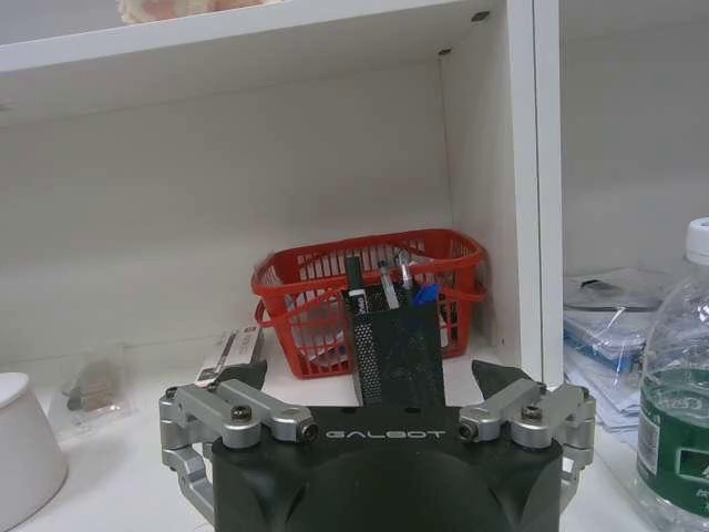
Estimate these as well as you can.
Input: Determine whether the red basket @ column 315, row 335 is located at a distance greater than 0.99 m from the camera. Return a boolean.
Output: false
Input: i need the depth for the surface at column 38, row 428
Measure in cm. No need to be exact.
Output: Roughly 35 cm from the viewpoint.
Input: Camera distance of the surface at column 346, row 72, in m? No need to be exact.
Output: Roughly 0.53 m from the viewpoint.
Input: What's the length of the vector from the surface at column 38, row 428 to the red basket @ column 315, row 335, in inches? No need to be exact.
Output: The distance is about 10 in.
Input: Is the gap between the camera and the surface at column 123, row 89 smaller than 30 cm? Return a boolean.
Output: false
